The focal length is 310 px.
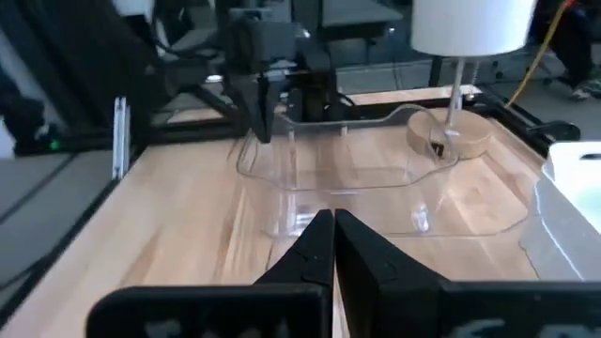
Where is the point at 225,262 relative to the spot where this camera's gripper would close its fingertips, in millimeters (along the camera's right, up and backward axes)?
(-111, -94, -264)

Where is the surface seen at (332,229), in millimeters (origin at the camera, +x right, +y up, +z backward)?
(7, -16, -86)

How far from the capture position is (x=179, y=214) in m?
0.453

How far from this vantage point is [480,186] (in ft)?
1.464

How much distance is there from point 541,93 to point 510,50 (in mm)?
2840

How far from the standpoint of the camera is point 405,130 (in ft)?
1.969

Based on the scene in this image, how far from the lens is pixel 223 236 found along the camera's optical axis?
1.344ft

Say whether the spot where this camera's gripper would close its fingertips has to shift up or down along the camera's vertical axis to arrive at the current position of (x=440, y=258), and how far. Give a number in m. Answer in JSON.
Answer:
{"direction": "down", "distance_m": 0.083}

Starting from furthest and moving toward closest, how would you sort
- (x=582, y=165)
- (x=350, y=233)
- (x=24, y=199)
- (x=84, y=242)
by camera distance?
(x=24, y=199) > (x=84, y=242) > (x=582, y=165) > (x=350, y=233)

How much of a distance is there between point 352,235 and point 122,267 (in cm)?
39.9

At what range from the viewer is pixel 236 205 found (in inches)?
18.16

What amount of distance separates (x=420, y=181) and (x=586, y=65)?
2.848m

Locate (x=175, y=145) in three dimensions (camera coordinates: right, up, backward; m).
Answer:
(-0.277, 0.052, -0.635)

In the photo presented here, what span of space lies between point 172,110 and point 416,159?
58.1 cm

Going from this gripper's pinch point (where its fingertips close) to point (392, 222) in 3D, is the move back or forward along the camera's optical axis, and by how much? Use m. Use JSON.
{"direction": "forward", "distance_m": 0.294}

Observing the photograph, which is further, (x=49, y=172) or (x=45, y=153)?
(x=45, y=153)

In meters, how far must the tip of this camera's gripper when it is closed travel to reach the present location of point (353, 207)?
0.331

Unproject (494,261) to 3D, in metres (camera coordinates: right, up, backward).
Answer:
(0.211, -0.102, -0.341)

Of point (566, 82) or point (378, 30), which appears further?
point (566, 82)

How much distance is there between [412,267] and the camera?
6.5 cm

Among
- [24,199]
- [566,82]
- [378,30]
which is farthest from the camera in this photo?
[566,82]

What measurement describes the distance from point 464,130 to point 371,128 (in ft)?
0.567

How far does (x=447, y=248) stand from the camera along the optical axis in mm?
362

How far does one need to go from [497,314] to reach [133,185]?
59.0 centimetres

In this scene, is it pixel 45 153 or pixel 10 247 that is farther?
pixel 45 153

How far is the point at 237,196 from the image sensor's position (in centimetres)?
47.9

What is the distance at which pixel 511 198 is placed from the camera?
1.377ft
